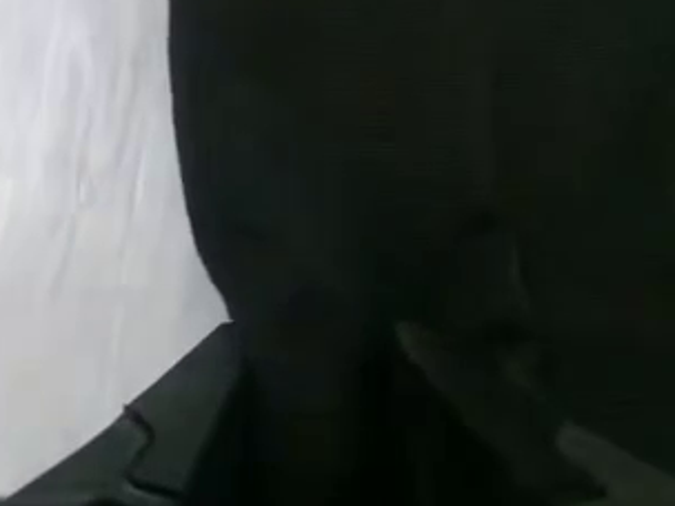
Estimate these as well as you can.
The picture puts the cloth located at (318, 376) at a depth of 10.4 centimetres.
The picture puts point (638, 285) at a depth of 12.2 centimetres.
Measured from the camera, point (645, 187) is 12.6 centimetres away.
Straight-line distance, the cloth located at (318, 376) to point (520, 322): 3.5 centimetres.
